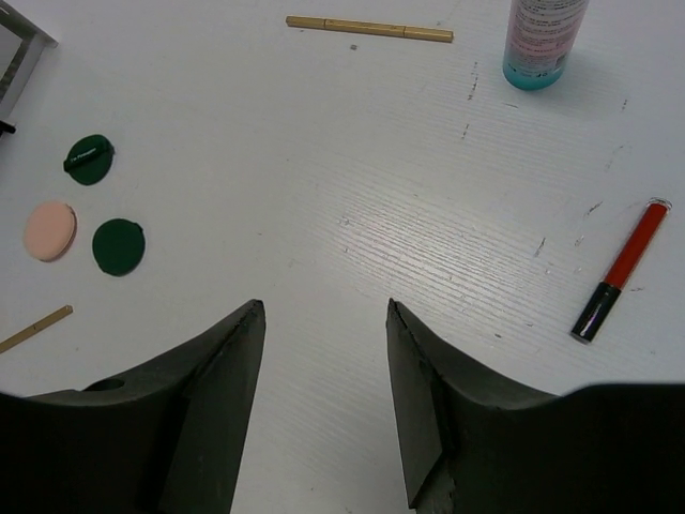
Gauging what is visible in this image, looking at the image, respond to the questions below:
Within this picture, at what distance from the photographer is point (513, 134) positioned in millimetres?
312

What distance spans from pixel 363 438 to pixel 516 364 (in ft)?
0.389

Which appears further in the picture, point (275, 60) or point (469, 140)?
point (275, 60)

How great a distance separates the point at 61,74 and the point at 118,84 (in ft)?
0.276

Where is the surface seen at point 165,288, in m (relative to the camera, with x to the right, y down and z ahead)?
(-0.156, 0.022, 0.367)

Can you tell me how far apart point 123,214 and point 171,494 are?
14.90 inches

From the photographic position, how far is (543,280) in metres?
0.287

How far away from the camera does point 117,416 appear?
53mm

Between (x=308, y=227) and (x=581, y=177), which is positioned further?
(x=308, y=227)

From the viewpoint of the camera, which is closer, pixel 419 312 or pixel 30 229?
pixel 419 312

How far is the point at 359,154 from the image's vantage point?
0.342 m

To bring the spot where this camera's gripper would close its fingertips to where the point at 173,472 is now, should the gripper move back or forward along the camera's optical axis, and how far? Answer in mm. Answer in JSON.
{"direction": "back", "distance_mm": 79}

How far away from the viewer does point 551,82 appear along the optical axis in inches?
12.12

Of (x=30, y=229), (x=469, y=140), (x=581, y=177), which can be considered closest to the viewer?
(x=581, y=177)

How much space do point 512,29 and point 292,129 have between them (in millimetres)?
183

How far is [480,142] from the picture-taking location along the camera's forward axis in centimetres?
31.7

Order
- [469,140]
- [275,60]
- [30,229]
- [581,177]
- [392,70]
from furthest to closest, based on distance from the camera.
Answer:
[30,229], [275,60], [392,70], [469,140], [581,177]

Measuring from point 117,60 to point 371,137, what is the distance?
0.980 ft

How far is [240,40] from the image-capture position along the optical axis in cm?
39.6

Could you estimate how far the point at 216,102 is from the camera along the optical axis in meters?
0.390

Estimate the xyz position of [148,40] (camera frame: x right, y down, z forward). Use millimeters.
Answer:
(-202, -231, 429)

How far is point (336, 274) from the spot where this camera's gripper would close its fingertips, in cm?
17.9

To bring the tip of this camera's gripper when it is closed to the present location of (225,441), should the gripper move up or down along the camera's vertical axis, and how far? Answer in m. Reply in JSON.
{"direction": "down", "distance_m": 0.027}

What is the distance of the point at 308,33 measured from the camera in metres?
0.377

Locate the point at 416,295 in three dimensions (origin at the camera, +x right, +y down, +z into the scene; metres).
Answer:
(0.054, 0.023, 0.308)

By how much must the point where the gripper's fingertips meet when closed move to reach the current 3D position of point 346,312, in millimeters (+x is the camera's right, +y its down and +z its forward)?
(9, 20, 171)

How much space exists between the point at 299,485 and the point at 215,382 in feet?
0.826
